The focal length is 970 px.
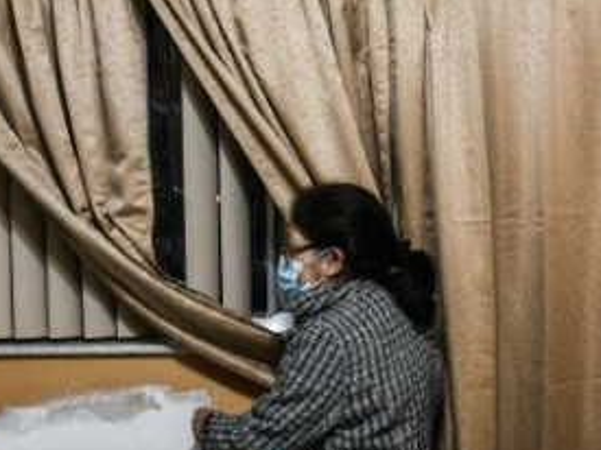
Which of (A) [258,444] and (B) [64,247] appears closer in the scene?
(A) [258,444]

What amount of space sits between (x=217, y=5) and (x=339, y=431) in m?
1.02

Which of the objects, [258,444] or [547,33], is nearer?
[258,444]

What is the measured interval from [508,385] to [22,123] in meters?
1.29

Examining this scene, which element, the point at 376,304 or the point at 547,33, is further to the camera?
the point at 547,33

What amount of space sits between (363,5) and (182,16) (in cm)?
42

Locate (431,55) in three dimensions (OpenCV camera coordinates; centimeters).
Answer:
(30, -39, 226)

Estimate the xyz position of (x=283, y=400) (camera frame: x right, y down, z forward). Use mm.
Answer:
(-33, 341, 1869)

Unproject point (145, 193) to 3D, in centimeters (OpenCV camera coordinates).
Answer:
(-36, -7, 231)

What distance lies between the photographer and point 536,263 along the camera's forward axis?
2294 millimetres

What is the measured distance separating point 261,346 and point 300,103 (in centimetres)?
57

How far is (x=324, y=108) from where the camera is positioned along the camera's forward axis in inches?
88.8

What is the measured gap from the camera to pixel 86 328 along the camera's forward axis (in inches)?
93.9

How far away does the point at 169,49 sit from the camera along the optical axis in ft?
7.92

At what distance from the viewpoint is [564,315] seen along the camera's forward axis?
7.51 feet

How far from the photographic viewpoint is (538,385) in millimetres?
2289

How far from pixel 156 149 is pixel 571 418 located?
120cm

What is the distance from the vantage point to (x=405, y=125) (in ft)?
7.42

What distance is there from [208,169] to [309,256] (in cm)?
49

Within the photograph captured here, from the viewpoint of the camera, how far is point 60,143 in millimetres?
2272

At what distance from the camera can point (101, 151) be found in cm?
230
